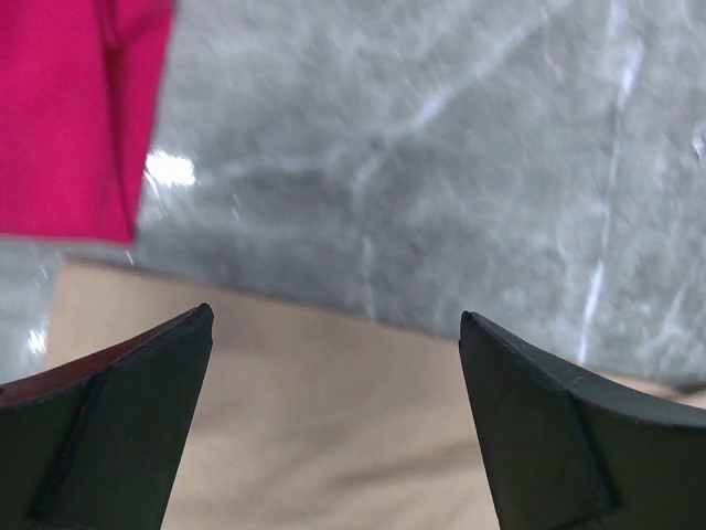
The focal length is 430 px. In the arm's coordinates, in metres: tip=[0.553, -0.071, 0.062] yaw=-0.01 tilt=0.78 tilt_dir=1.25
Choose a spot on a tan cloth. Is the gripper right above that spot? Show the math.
Tan cloth: at (334, 420)
Where the gripper would land: (310, 293)
Gap right in the image: about 0.013 m
Gap up in the image: about -0.063 m
Image right, in the arm's axes = (cos(yaw), sin(yaw)) = (cos(-0.01), sin(-0.01)) = (1.000, -0.010)
Image up, in the arm's axes = (-sin(yaw), cos(yaw)) = (0.010, 1.000)
Move = gap right * image right + gap up * image up = 0.013 * (1.000, -0.010) + (-0.063) * (0.010, 1.000) = (0.012, -0.063) m
New position = tip + move = (0.553, -0.071) + (0.012, -0.063) = (0.565, -0.134) m
Length of the move = sqrt(0.012^2 + (-0.063)^2) = 0.064 m
Lined up (within 0.02 m)? 0.064 >= 0.02, so no
